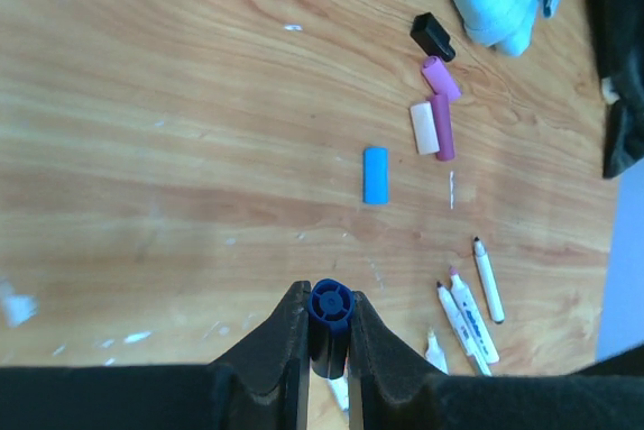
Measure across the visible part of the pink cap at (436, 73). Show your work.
Real size ≈ 3.1 cm
Endpoints: (427, 58), (453, 101)
Apparent size = √((453 - 427)² + (101 - 58)²) = 50 px
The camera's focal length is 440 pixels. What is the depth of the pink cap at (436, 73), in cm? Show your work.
Distance = focal length × real size / apparent size = 440 × 3.1 / 50 = 27.3 cm
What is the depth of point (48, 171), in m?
0.145
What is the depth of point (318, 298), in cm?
12.3
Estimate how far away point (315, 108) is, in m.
0.217
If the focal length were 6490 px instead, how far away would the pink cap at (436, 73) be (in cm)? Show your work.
Distance = focal length × real size / apparent size = 6490 × 3.1 / 50 = 402.4 cm
